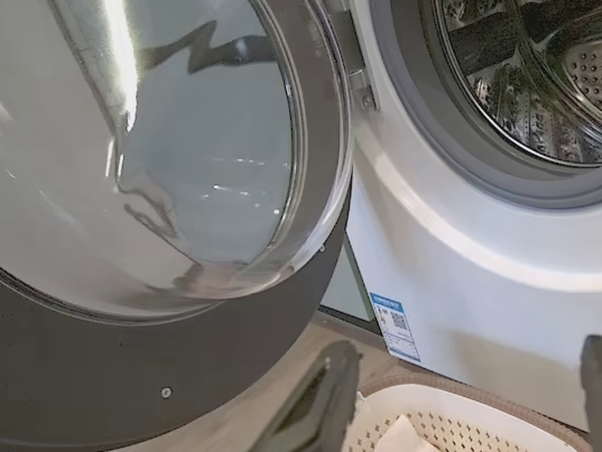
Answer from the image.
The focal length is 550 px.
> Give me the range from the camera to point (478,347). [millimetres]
640 mm
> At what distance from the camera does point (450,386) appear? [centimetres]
54.7 cm
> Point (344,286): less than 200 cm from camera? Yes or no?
yes
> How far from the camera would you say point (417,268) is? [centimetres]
66.1 cm
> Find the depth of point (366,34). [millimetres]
563 mm
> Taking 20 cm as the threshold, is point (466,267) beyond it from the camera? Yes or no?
yes
